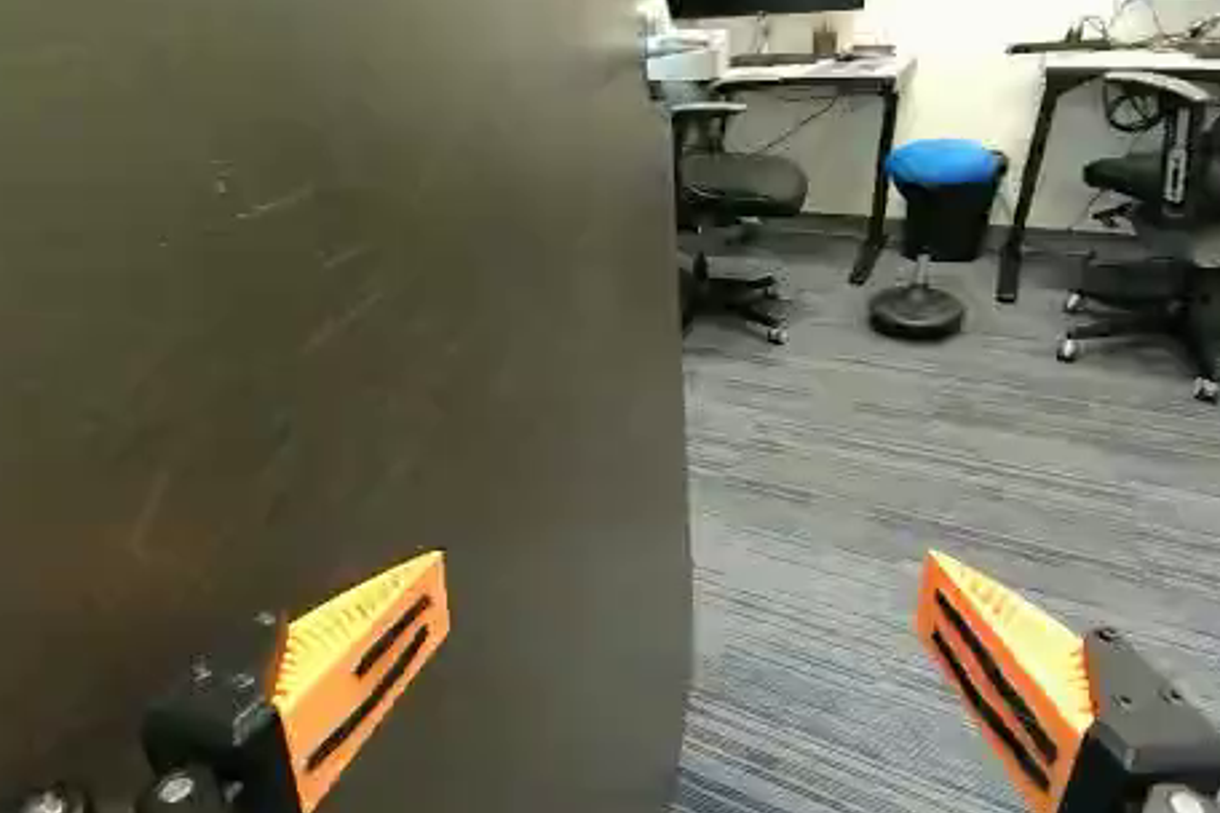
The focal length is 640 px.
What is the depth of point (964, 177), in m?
1.837
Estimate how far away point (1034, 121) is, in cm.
253.9
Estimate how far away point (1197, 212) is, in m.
1.637
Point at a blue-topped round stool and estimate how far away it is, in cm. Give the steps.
Pixel: (945, 180)
Edge pixels: (898, 335), (953, 139)
Span in pixels = √((953 - 898)² + (335 - 139)²) = 204 px
Physical span ≈ 59.9 cm
Depth = focal length × physical span / span in pixels = 640 × 59.9 / 204 = 187.9 cm
